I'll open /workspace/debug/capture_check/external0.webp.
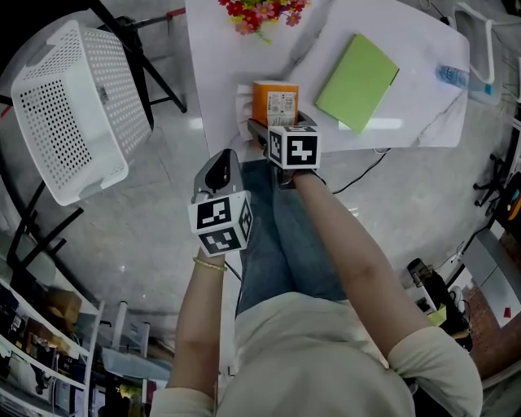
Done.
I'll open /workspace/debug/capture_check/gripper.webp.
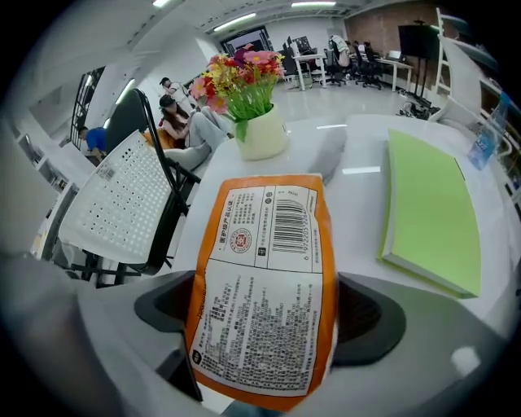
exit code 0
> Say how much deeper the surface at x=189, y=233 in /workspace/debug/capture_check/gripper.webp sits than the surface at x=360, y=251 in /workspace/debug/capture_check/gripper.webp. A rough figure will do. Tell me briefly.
Approximately 92 millimeters.
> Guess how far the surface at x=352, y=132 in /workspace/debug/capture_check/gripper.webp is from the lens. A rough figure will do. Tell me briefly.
The surface at x=352, y=132 in /workspace/debug/capture_check/gripper.webp sits about 201 millimeters away.
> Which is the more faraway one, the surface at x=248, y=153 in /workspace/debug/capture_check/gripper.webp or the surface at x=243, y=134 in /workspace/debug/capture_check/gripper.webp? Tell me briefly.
The surface at x=248, y=153 in /workspace/debug/capture_check/gripper.webp, I'd say.
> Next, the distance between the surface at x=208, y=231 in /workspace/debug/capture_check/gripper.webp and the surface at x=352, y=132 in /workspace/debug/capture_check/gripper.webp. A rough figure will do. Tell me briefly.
Just about 324 millimeters.
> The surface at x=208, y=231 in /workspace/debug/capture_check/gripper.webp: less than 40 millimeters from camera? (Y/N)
N
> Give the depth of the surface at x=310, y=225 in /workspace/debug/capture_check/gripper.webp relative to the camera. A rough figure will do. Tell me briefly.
It's roughly 83 millimeters from the lens.
